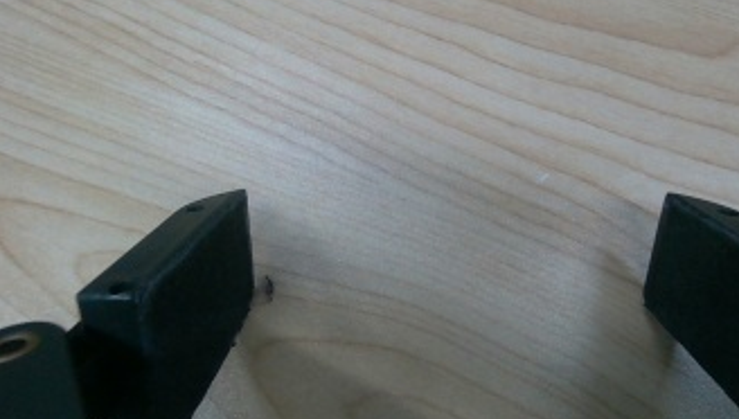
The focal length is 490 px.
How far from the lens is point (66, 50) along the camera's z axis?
138 mm

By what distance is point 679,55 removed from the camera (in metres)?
0.125

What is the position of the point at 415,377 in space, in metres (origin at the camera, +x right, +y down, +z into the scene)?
(0.009, 0.032, 0.094)

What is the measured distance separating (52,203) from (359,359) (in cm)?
8.0

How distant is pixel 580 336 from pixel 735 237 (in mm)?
37

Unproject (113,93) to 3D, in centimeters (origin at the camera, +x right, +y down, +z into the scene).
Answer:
(-6.6, -3.0, 13.0)

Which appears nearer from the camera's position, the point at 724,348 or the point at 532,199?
the point at 724,348

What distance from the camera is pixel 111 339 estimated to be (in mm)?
64

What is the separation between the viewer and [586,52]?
0.416 feet

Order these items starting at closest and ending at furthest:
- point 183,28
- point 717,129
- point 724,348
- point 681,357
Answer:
point 724,348
point 681,357
point 717,129
point 183,28

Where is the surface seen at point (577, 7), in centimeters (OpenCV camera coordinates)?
(6.0, -5.8, 13.5)

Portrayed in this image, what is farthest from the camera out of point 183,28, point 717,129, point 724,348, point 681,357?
point 183,28

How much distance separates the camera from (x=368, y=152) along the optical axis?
0.117 meters

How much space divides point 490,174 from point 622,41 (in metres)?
0.058

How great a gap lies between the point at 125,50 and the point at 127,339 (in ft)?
0.332

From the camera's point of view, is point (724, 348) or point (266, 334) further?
point (266, 334)

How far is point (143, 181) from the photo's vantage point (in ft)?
0.385

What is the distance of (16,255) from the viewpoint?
0.111 metres

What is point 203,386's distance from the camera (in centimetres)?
7.7

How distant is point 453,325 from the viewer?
0.098 meters

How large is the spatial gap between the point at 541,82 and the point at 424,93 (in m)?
0.031

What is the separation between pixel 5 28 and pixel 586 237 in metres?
0.165
